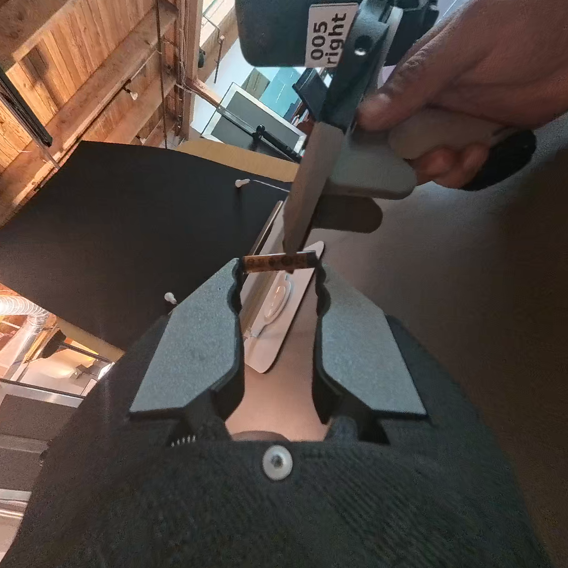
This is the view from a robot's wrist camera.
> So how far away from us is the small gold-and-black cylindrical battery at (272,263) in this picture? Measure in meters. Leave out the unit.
0.14
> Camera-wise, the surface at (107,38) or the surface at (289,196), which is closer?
surface at (289,196)
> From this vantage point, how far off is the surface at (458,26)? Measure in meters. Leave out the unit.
0.12
